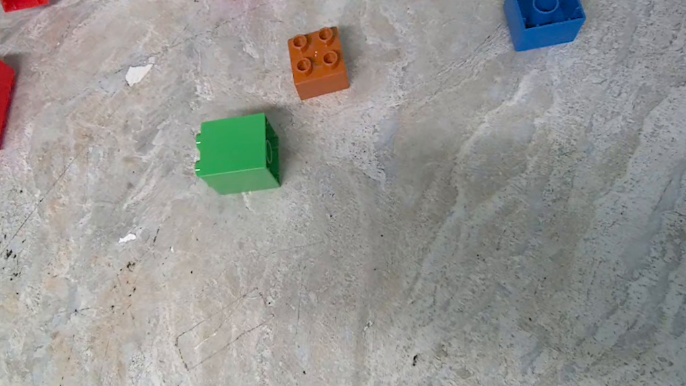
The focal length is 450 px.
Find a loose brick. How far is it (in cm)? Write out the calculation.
Pixel: (239, 153)
Opposite edges: (231, 118), (241, 193)
Size in pixels = √((241 − 231)² + (193 − 118)²) = 76 px
Physical size ≈ 4.2 cm
Distance from the camera = focal length × physical size / size in pixels = 450 × 4.2 / 76 = 24.9 cm
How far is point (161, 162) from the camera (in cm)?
29.2
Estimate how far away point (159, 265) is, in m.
0.269
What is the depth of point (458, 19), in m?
0.289
